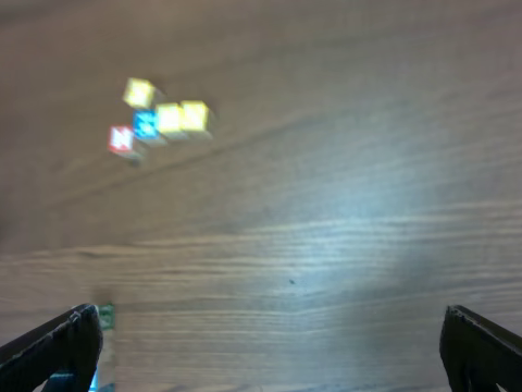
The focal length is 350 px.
Question: How far left or right of the fingertips is the yellow cube @ (139, 92) (cm)?
Answer: left by 15.9 centimetres

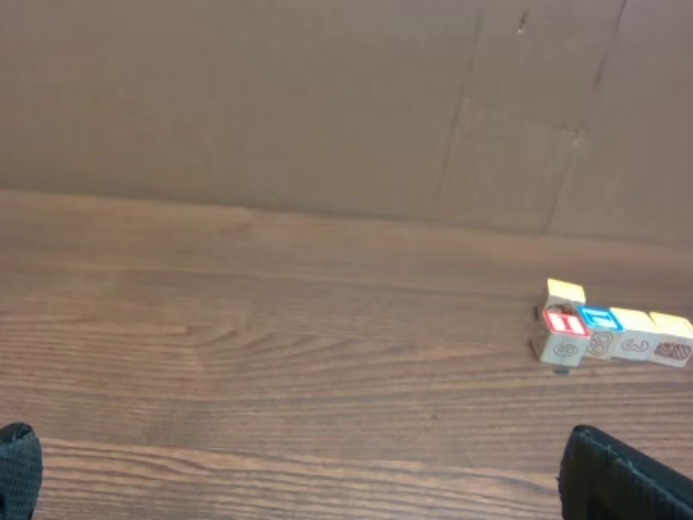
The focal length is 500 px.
Question: How far left or right of the fingertips is the cube @ (678, 343) (cm)?
Answer: right by 30.8 centimetres

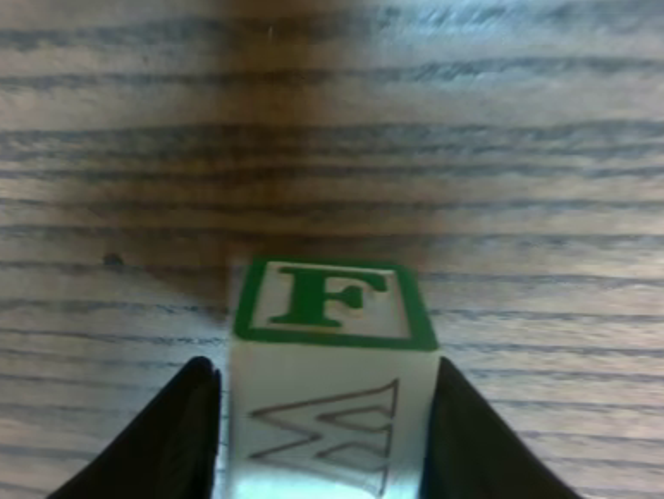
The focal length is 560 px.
Question: How far left or right of the fingertips is the whitish block @ (332, 338) (cm)?
Answer: right by 0.4 centimetres

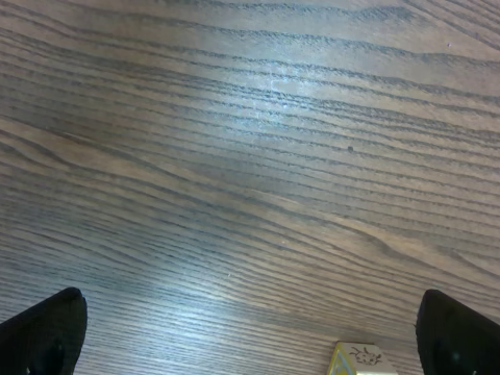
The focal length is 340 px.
Question: How far left or right of the fingertips is the cube @ (357, 358) (cm)?
Answer: right by 7.3 centimetres

